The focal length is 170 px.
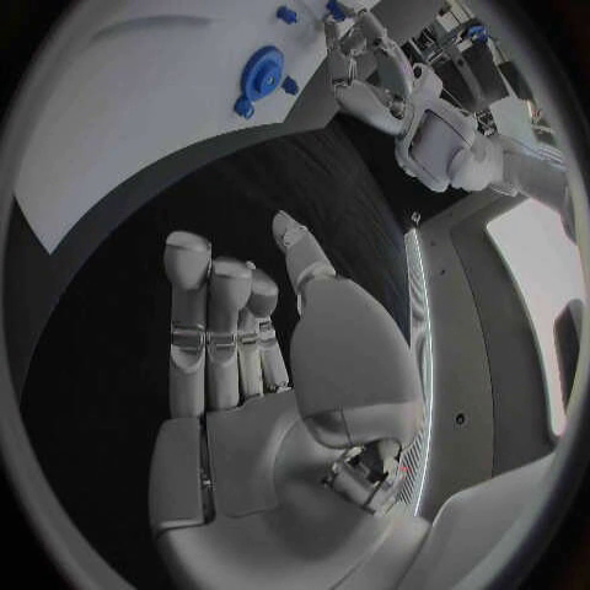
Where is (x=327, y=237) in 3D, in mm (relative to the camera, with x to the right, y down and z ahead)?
(252, -313, 1086)

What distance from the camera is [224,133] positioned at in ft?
0.61

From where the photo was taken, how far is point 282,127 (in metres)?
0.31

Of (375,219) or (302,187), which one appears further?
(375,219)

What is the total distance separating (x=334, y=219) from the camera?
46.63 inches

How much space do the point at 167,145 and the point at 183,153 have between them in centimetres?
3.7

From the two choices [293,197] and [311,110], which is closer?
[311,110]

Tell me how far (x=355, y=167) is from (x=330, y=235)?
122.8 cm

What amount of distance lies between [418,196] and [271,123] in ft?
8.68

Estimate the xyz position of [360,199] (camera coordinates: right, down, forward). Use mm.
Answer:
(736, -803, 1542)

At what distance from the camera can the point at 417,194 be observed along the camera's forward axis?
1.84 metres

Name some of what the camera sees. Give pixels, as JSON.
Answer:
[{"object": "black worktop", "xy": [148, 246]}]

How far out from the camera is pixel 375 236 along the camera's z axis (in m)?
1.51

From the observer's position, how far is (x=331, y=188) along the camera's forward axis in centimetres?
127.0

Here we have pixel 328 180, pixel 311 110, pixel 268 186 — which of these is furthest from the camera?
pixel 328 180

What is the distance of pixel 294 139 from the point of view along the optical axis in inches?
46.40

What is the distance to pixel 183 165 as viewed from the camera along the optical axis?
17.0 centimetres

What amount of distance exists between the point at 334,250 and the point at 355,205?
25.25 inches
